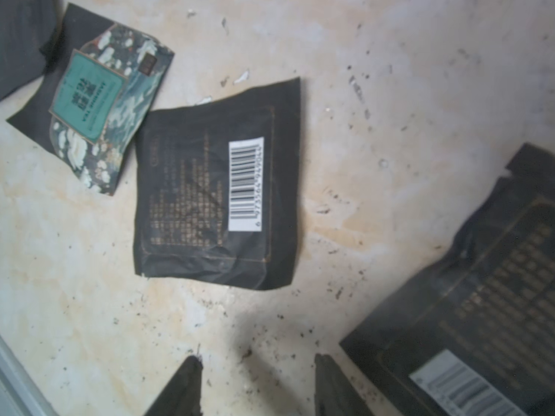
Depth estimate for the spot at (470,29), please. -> 3.5 inches
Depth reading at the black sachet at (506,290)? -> 3.1 inches
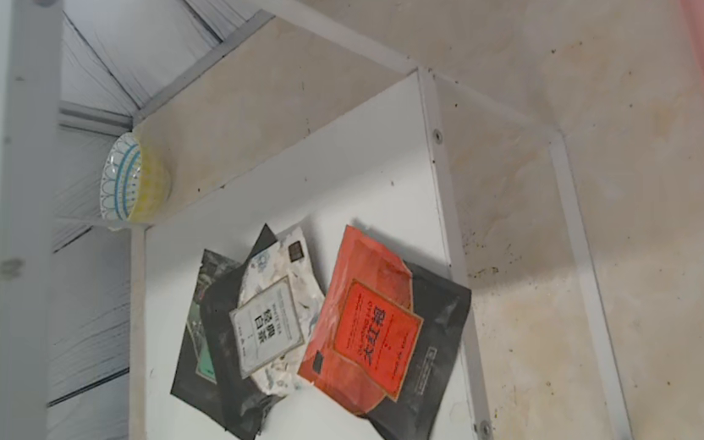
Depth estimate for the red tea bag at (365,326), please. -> 11.1 inches
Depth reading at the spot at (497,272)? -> 16.6 inches
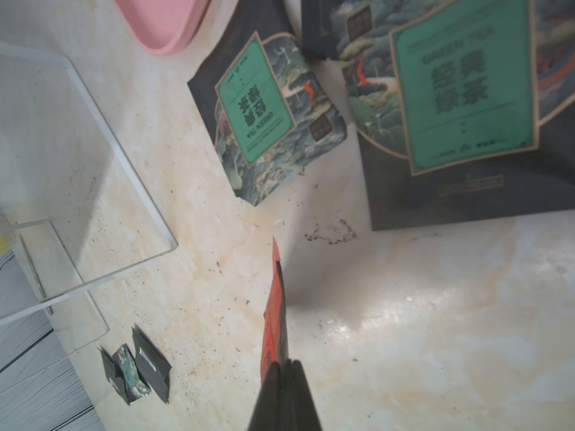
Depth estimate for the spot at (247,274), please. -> 6.7 inches
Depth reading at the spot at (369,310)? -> 5.0 inches
